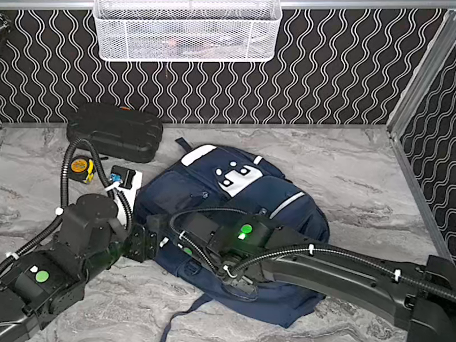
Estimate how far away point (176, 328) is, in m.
0.868
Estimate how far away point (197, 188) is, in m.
0.974
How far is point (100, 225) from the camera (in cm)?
53.8
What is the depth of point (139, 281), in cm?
94.2
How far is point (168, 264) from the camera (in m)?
0.882
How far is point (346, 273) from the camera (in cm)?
49.5
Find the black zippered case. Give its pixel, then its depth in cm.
(134, 134), 112.6 cm
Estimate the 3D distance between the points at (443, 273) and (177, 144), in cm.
80.2
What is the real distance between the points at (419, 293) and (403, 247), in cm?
55.6
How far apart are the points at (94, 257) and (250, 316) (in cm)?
44.9
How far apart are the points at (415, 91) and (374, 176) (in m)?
0.252
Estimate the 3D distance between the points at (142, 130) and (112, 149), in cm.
9.3
